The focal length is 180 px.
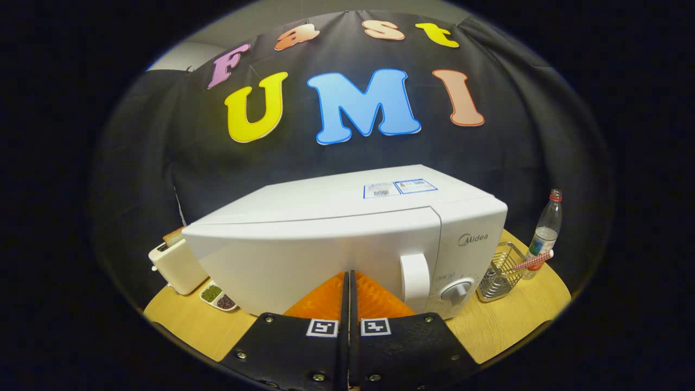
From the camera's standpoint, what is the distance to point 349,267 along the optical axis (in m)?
0.13

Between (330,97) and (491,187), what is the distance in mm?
664

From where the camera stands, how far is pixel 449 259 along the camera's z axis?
0.12 m

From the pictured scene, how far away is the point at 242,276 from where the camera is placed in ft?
0.52

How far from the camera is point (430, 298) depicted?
0.15 metres

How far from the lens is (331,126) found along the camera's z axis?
52.1 centimetres

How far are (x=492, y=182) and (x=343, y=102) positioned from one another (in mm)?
606

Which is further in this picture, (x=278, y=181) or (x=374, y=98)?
(x=278, y=181)

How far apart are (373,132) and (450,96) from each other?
332 mm

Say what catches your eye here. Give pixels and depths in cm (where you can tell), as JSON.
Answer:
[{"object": "round dial", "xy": [456, 290], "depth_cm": 13.4}, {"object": "small white dish", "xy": [218, 296], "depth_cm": 28.1}, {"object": "clear bottle", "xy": [544, 233]}, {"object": "wooden table", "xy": [504, 320]}, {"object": "cream toaster", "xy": [176, 266]}, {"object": "white microwave", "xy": [336, 239], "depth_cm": 12.1}]

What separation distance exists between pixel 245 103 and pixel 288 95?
0.643ft

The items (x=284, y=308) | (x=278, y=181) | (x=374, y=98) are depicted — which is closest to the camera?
(x=284, y=308)

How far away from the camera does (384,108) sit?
0.49 m

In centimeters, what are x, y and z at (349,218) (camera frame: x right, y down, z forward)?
(-0.2, 1.4, 13.2)

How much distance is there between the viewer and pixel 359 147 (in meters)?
0.54

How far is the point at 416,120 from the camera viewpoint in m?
0.49

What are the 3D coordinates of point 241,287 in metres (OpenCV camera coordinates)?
(-0.147, 0.128, 0.175)

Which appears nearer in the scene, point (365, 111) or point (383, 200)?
point (383, 200)
